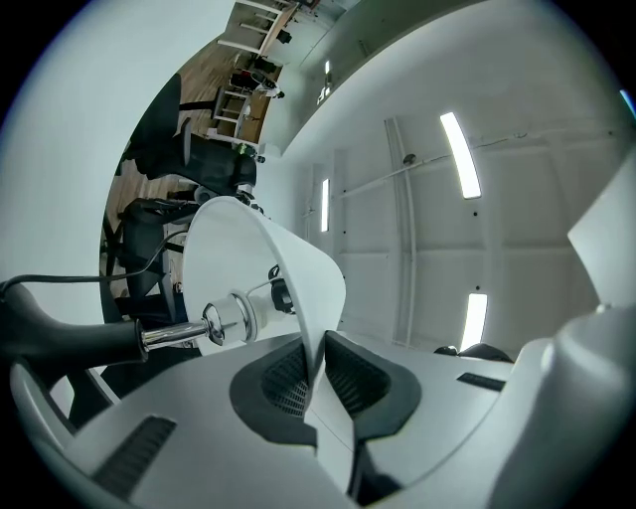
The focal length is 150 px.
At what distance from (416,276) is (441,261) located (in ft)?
1.49

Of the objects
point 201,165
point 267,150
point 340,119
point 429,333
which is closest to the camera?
point 201,165

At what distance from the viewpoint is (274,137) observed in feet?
11.78

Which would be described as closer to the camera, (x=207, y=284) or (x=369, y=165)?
(x=207, y=284)

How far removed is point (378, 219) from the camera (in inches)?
107.52

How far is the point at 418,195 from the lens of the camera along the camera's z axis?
85.61 inches

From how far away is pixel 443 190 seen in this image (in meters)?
1.85

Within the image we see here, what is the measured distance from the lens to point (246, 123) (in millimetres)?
3136

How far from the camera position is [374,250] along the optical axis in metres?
2.77

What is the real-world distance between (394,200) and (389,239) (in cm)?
70.7

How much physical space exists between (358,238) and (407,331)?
198.6cm

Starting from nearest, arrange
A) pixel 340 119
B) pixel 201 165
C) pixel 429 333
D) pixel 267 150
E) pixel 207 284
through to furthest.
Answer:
1. pixel 207 284
2. pixel 201 165
3. pixel 429 333
4. pixel 340 119
5. pixel 267 150

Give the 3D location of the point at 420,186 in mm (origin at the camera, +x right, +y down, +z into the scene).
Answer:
(1711, -1186, 2141)

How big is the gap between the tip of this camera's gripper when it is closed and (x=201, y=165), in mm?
1102

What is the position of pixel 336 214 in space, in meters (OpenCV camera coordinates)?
(0.385, -0.984, 3.437)

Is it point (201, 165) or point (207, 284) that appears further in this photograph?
point (201, 165)

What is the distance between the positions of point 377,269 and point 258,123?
4.98 m

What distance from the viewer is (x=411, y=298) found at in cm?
207.4

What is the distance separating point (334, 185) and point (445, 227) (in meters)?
2.55

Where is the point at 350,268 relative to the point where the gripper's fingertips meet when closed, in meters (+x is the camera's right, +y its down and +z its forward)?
(0.650, 0.224, 3.102)

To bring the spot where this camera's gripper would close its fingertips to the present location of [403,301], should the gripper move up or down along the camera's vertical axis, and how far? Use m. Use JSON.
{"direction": "down", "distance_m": 0.692}

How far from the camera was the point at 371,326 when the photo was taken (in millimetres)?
2680

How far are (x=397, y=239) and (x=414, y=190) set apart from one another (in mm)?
928

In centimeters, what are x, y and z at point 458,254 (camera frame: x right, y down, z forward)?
(197.6, -3.1, 169.9)

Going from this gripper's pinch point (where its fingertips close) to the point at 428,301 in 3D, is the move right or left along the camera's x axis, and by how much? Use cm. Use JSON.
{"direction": "right", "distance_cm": 167.1}

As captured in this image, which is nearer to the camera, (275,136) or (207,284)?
(207,284)

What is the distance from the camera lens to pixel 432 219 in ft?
6.59
